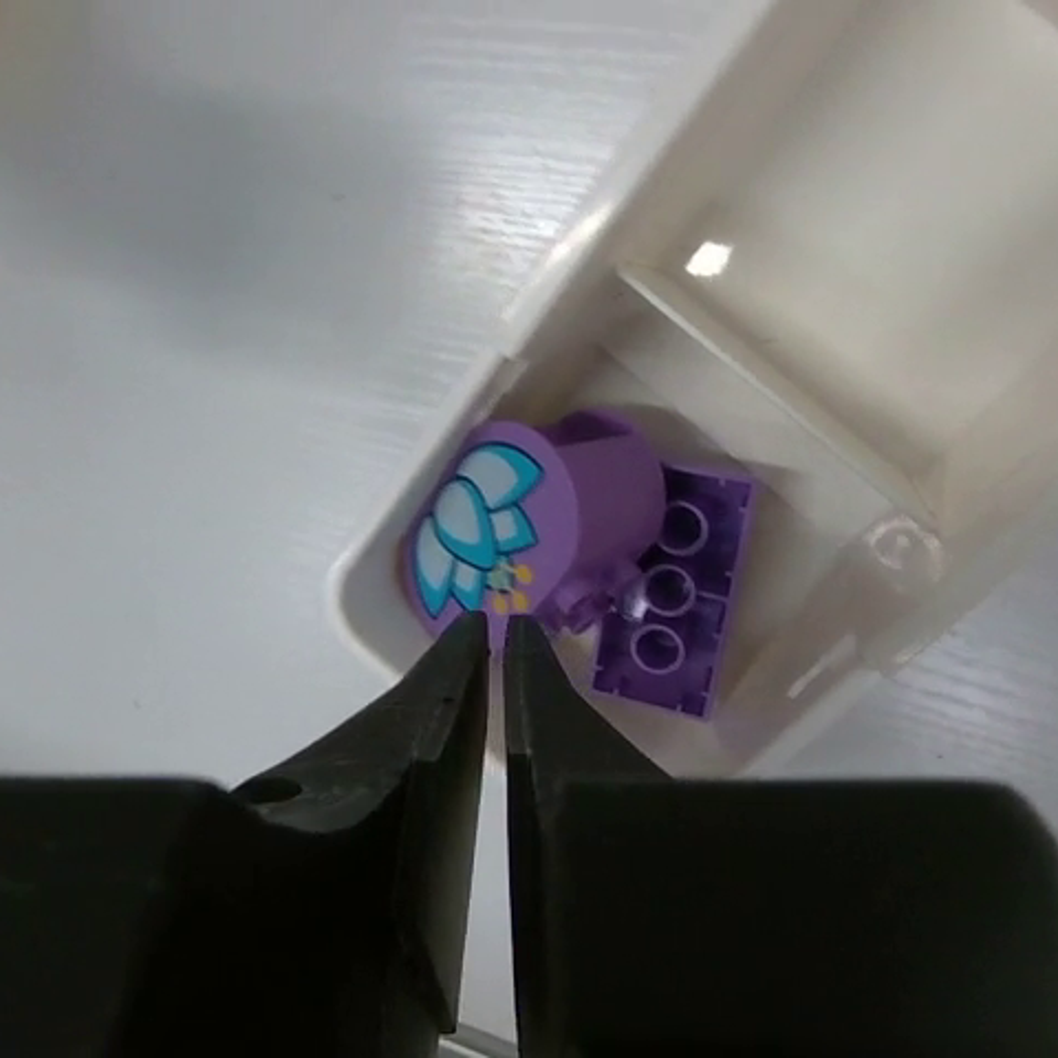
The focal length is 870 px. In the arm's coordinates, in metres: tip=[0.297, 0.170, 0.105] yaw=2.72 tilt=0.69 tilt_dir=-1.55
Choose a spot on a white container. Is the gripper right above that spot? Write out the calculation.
White container: pixel (898, 254)
Where the gripper would land: (553, 578)
Error right in the image ≈ 0.062 m
Error up in the image ≈ 0.065 m
Image right, in the arm's axes = (cos(yaw), sin(yaw)) = (cos(2.72), sin(2.72)) = (-0.912, 0.409)
Image up, in the arm's axes = (-sin(yaw), cos(yaw)) = (-0.409, -0.912)
Move = error right × image right + error up × image up = 0.062 × (-0.912, 0.409) + 0.065 × (-0.409, -0.912) = (-0.083, -0.034) m
Goal = tip + move = (0.297, 0.170) + (-0.083, -0.034) = (0.214, 0.136) m
Distance to move = √((-0.083)² + (-0.034)²) = 0.090 m
Lined up (within 0.02 m)? 0.090 ≥ 0.02, so no
